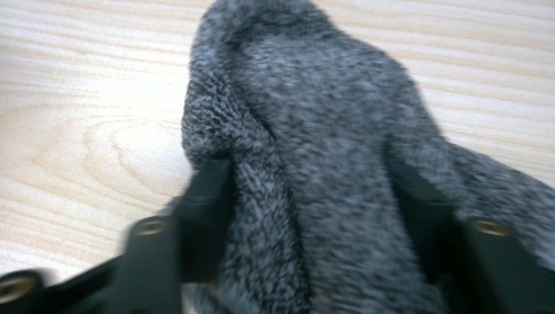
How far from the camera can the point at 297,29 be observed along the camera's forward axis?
0.323 feet

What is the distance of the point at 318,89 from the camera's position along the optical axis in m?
0.088

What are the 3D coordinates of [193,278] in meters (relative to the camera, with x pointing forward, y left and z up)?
(0.068, 0.020, -0.029)

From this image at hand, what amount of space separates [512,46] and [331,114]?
0.123 meters

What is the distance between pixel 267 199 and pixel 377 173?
0.032m

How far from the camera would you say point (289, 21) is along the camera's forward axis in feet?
0.319

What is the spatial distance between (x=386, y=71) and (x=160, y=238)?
0.084 m

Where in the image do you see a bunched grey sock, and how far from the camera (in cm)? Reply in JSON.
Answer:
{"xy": [314, 131], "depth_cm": 8.4}

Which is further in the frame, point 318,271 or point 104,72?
point 104,72

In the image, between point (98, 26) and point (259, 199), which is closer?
point (259, 199)

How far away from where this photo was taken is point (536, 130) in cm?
12.3

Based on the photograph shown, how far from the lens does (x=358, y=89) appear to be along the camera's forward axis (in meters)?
0.088

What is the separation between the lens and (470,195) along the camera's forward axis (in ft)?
0.295

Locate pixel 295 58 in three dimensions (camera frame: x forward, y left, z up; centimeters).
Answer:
(9.2, -0.6, 3.2)

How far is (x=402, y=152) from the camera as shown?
0.091 m

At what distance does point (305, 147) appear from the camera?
0.269 ft

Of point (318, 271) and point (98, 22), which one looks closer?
point (318, 271)
